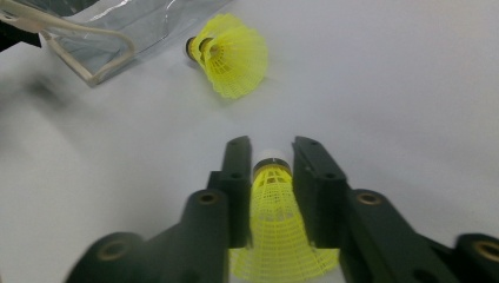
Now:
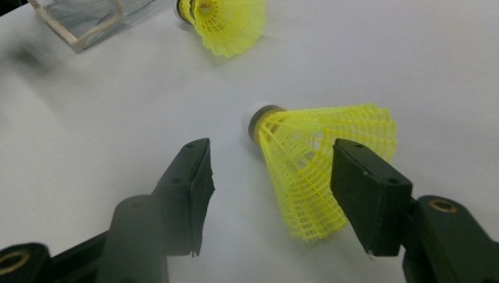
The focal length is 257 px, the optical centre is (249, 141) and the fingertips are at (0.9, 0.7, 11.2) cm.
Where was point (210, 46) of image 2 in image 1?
[219, 89]
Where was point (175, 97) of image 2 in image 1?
[187, 134]
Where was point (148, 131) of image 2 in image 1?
[163, 166]
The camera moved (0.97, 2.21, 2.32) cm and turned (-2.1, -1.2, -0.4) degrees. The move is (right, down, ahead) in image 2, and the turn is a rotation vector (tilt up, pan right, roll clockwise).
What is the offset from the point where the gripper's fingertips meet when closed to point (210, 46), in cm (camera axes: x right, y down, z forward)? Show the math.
In image 1: (219, 89)
Lens distortion: small
Without the rotation = (219, 89) rotated by (2.1, 1.2, 0.4) degrees = (225, 79)
Parallax in y = 79 - 46 = 33 px
Pixels from centre = 79 - 141 = -62 px
Depth = (focal length · move down - pixels from centre · move ahead) / parallax = (257 · 2.21 - (-62) · 2.32) / 33 = (567.97 - (-143.84)) / 33 = 711.81 / 33 = 21.6 cm
Right of the camera = (x - centre x) · depth / focal length = (210 - 249) · 21.6 / 257 = -3.3 cm
Down from the camera = (y - centre y) · depth / focal length = (46 - 141) · 21.6 / 257 = -8.0 cm
From the fingertips = (right, down, depth) - fingertips = (-3.3, -8.0, 21.6) - (0.9, 0.7, 11.2) = (-4.2, -8.7, 10.4) cm
Between the fingers? no
